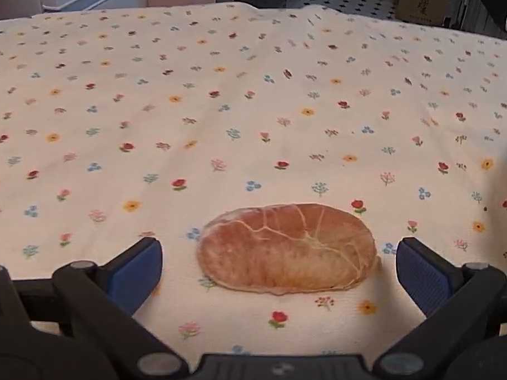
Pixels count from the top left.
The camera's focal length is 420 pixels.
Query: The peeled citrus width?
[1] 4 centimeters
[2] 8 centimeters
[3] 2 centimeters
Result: 1
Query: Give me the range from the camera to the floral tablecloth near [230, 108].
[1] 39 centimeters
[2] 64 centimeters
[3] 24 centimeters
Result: 3
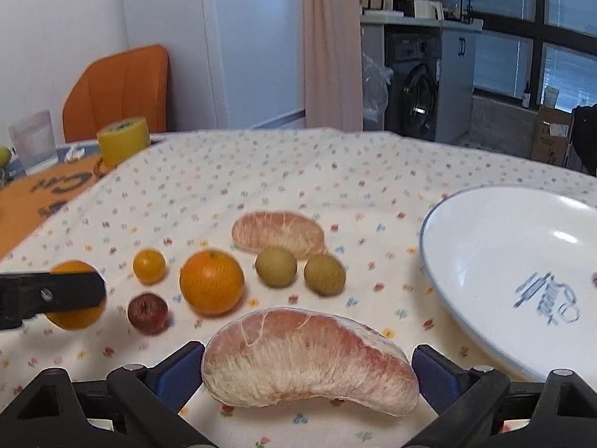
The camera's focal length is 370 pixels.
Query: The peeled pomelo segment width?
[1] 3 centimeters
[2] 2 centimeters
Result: 1
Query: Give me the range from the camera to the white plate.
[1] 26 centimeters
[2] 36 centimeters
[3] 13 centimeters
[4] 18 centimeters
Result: 1
